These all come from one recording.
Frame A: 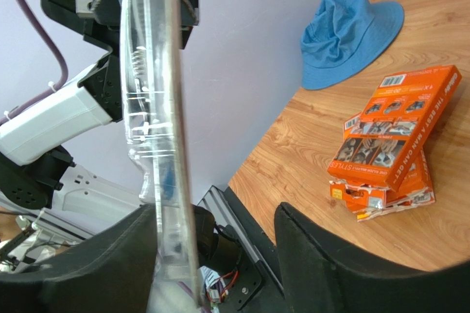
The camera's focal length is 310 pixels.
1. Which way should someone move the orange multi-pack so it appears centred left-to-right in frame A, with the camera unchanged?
Left
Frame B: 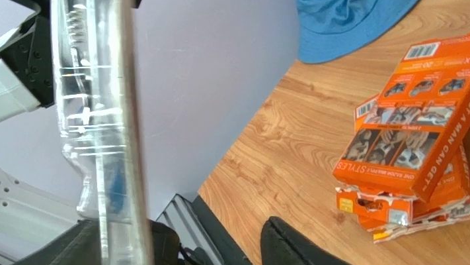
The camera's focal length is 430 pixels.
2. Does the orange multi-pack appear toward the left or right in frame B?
Right
